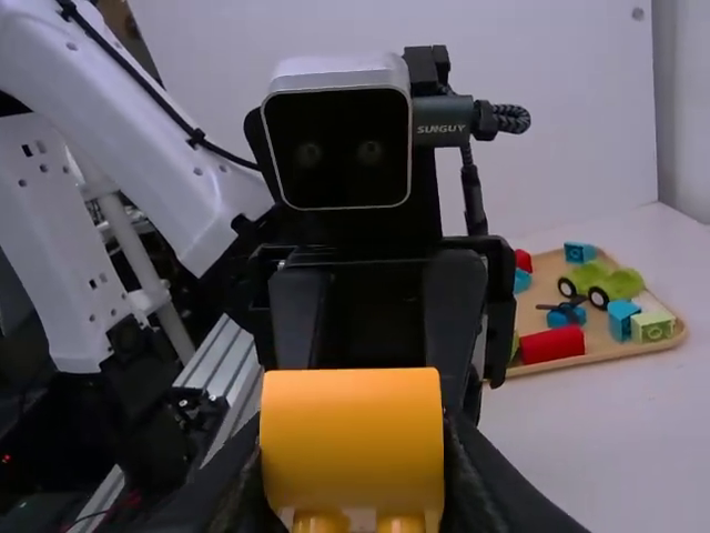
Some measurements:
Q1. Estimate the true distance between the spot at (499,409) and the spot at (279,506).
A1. The 3D distance between the spot at (499,409) and the spot at (279,506) comes to 0.411 m.

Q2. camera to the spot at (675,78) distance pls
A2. The spot at (675,78) appears at a camera distance of 0.662 m.

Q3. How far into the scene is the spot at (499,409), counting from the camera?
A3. The camera is separated from the spot at (499,409) by 0.446 m.

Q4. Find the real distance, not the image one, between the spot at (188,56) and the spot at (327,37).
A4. Straight-line distance, the spot at (188,56) to the spot at (327,37): 0.234 m.

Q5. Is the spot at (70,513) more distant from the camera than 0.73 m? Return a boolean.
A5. false

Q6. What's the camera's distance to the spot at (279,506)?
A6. The picture puts the spot at (279,506) at a depth of 0.081 m.

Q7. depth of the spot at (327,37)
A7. The range from the camera to the spot at (327,37) is 0.691 m.

